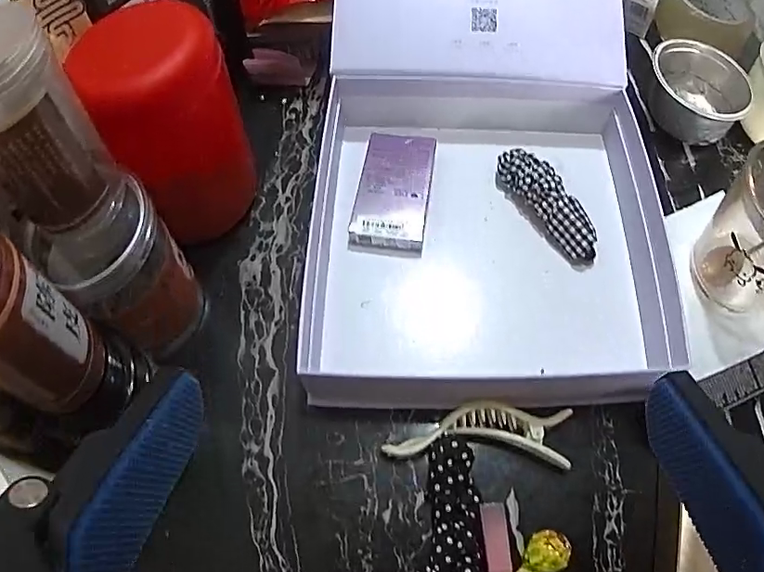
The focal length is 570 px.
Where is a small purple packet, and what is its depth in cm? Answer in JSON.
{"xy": [392, 191], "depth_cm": 39.1}
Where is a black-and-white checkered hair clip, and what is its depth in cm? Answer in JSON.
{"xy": [545, 207], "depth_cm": 38.2}
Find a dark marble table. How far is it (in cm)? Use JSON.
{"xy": [274, 288], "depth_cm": 37.0}
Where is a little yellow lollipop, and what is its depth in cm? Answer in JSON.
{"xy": [538, 557], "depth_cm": 26.0}
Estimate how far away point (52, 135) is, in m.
0.210
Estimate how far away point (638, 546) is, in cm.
27.9
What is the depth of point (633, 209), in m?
0.385
